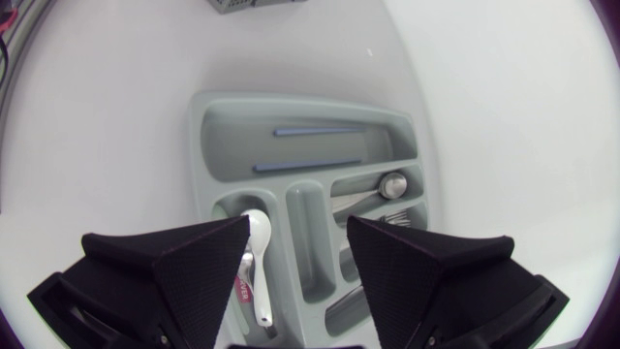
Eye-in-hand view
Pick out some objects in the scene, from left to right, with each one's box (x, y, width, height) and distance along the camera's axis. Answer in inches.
1. gray cutlery tray: [189, 92, 239, 255], 7.9 in
2. metal spoon: [237, 246, 17, 47], 7.6 in
3. white plastic spoon: [241, 209, 32, 118], 7.7 in
4. blue stick: [254, 158, 107, 14], 9.0 in
5. blue stick: [274, 127, 91, 10], 9.9 in
6. metal spoon: [331, 173, 77, 40], 13.5 in

